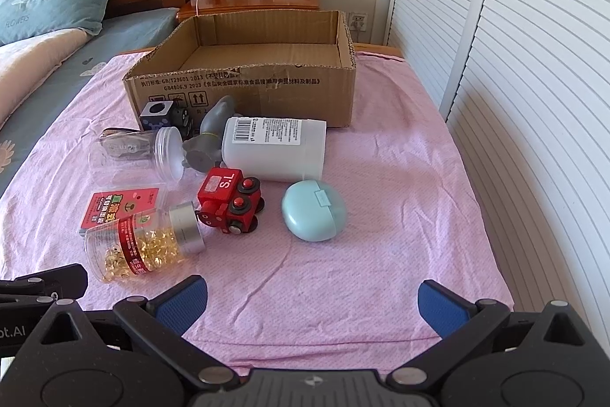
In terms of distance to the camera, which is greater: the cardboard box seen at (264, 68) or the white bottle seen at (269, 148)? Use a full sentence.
Seen from the camera, of the cardboard box seen at (264, 68) and the white bottle seen at (269, 148) the further one is the cardboard box.
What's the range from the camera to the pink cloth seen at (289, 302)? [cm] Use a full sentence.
From the lens, the pink cloth seen at (289, 302) is about 22.6 cm away.
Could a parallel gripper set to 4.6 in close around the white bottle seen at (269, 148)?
Yes
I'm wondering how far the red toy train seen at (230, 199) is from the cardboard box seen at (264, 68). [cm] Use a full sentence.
Measured point to point, the cardboard box seen at (264, 68) and the red toy train seen at (230, 199) are 13.4 cm apart.
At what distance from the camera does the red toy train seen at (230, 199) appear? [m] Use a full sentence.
The distance between the lens and the red toy train seen at (230, 199) is 0.255 m.
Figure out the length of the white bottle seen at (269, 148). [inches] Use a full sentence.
Based on the photo, the length of the white bottle seen at (269, 148) is estimated at 3.2 in.
